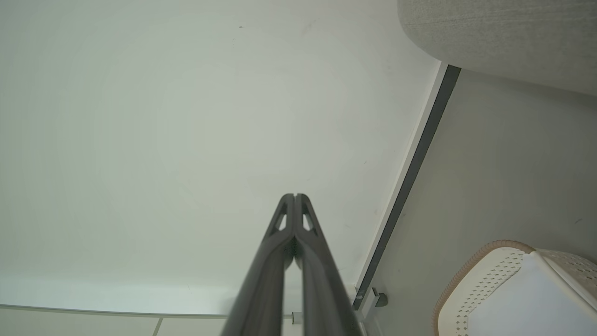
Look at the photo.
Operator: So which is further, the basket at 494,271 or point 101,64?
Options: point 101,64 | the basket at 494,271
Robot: point 101,64
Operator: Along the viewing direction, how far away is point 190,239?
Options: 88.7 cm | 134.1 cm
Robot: 88.7 cm
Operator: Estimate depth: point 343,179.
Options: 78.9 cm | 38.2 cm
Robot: 78.9 cm
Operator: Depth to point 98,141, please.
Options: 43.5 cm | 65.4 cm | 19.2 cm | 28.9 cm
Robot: 65.4 cm
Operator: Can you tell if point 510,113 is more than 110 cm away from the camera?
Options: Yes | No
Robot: No
